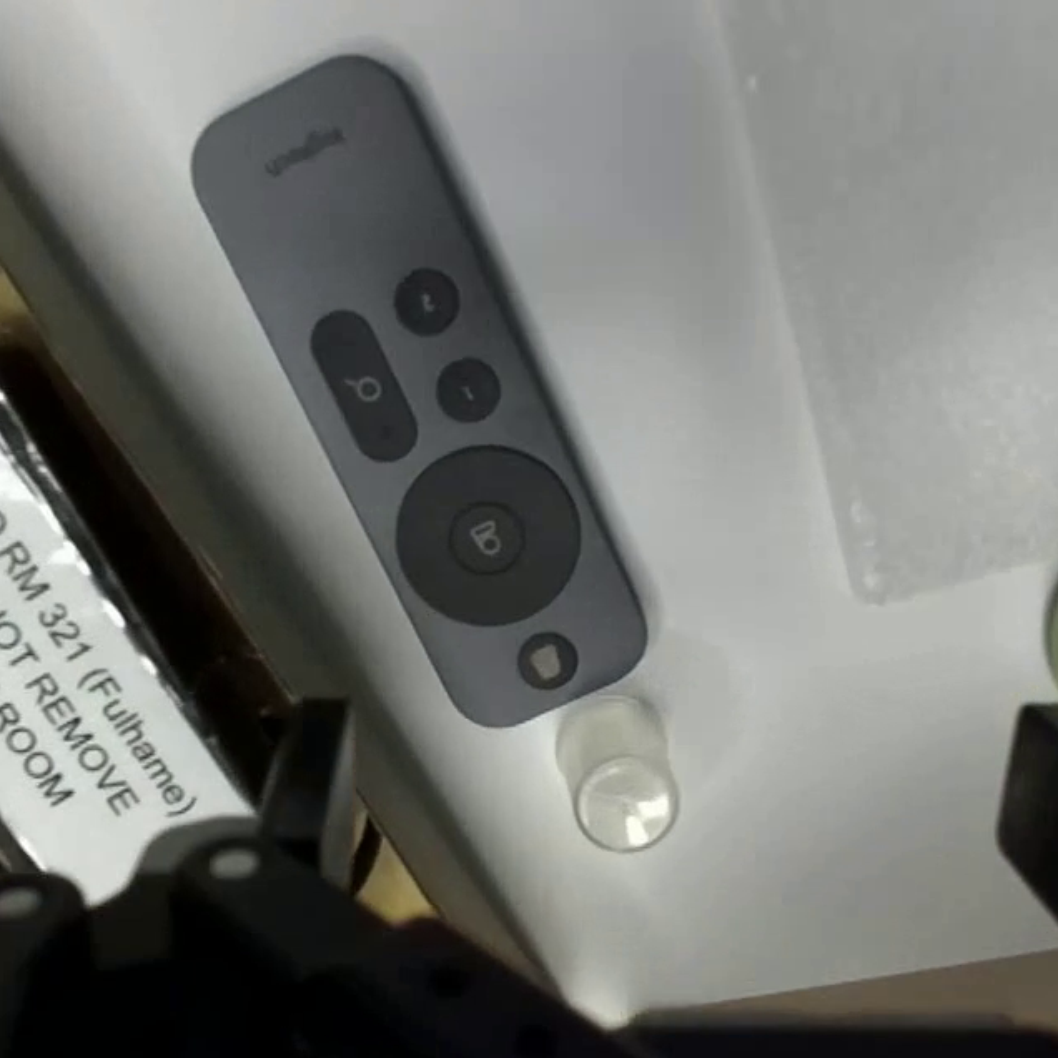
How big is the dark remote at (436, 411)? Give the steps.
Real span ≈ 13.9 cm
Edge pixels: (276, 88), (577, 696)
Span in pixels = √((577 - 276)² + (696 - 88)²) = 678 px
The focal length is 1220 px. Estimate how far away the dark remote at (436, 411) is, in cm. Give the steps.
Distance = focal length × real span / span in pixels = 1220 × 13.9 / 678 = 25.0 cm
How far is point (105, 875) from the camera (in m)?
0.23
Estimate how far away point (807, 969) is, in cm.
29.1
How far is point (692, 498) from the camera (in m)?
0.26
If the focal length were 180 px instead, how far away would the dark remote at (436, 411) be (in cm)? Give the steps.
Distance = focal length × real span / span in pixels = 180 × 13.9 / 678 = 3.7 cm
